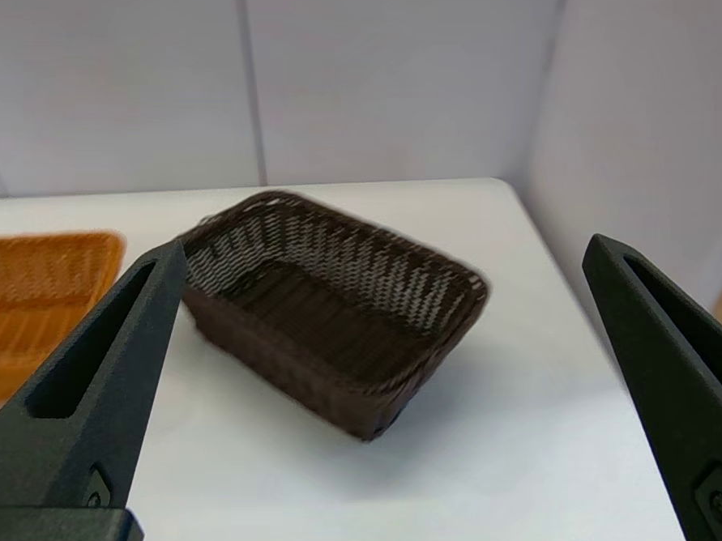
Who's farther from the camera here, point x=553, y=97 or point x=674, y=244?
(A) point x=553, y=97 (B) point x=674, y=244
A

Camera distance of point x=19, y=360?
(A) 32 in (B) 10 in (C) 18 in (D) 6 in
C

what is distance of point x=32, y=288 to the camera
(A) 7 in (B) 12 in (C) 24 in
C

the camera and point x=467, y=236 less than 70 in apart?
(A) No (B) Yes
B

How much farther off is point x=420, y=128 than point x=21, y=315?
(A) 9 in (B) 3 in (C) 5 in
A

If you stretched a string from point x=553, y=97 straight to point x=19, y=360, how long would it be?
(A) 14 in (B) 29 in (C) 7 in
B

